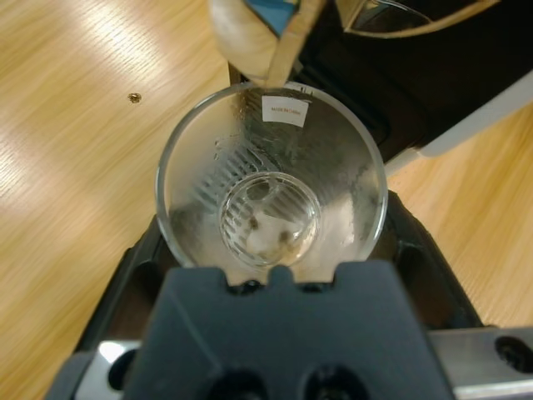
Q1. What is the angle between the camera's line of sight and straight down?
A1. approximately 17°

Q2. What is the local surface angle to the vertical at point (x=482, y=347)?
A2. approximately 52°

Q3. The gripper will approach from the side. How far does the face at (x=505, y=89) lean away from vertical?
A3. approximately 2°

